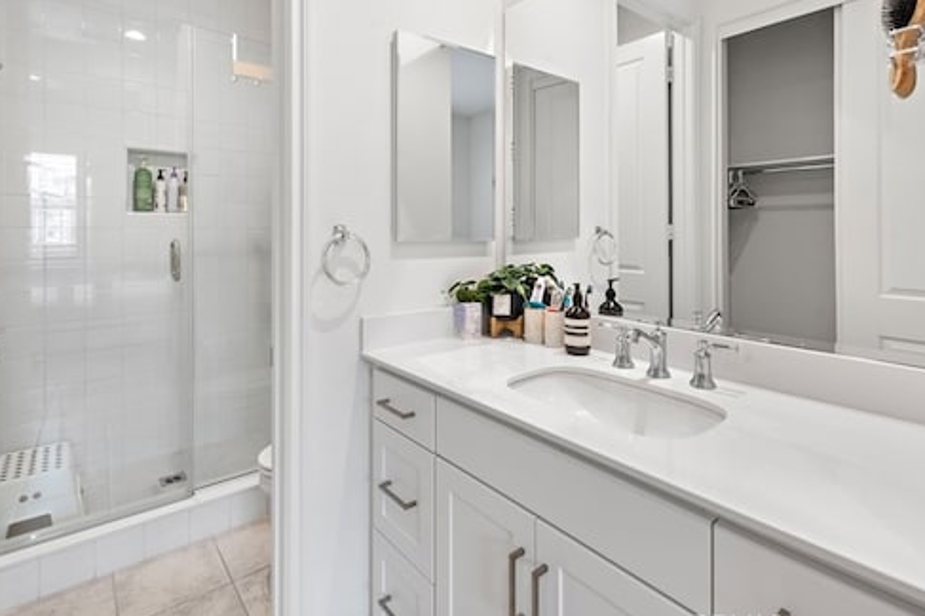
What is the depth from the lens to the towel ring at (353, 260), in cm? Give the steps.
Edges: (345, 225), (345, 287)
Real span across the view ~ 16.6 cm
Span in pixels = 287 - 225 = 62 px
Focal length ~ 500 px
Distance = focal length * real span / span in pixels = 500 * 16.6 / 62 = 133.9 cm
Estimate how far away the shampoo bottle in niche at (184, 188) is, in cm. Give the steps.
Edges: (183, 169), (182, 212)
Real span across the view ~ 20.7 cm
Span in pixels = sqrt((183 - 182)**2 + (212 - 169)**2) = 43 px
Distance = focal length * real span / span in pixels = 500 * 20.7 / 43 = 240.7 cm
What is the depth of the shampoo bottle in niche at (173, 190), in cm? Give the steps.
Edges: (173, 167), (172, 212)
Real span across the view ~ 21.5 cm
Span in pixels = sqrt((173 - 172)**2 + (212 - 167)**2) = 45 px
Distance = focal length * real span / span in pixels = 500 * 21.5 / 45 = 238.9 cm
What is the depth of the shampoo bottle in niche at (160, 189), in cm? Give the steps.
Edges: (160, 168), (160, 211)
Real span across the view ~ 20.5 cm
Span in pixels = 211 - 168 = 43 px
Distance = focal length * real span / span in pixels = 500 * 20.5 / 43 = 238.4 cm
